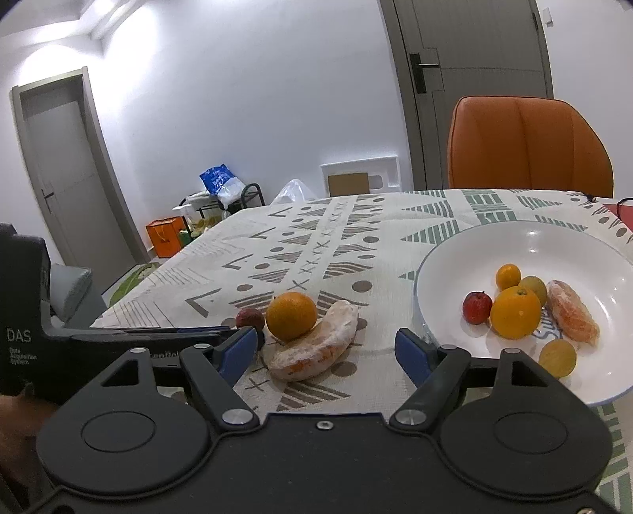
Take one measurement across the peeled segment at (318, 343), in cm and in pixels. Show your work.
Physical span ~ 7.6 cm
Edge pixels: (274, 376), (357, 316)
Span in pixels = sqrt((357 - 274)**2 + (376 - 316)**2) = 102 px
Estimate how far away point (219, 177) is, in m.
1.824
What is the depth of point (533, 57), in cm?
97.4
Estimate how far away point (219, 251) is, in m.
0.432
